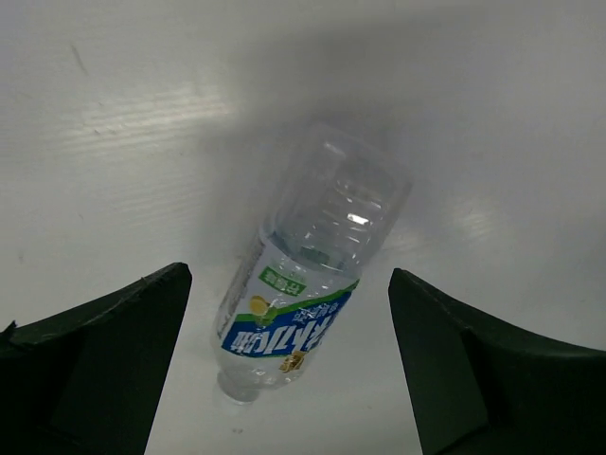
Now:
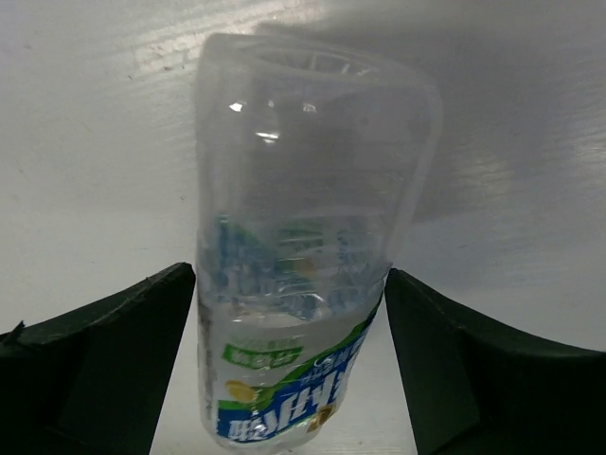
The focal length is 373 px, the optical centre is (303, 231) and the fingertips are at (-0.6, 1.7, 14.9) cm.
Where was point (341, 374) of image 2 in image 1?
[317, 327]
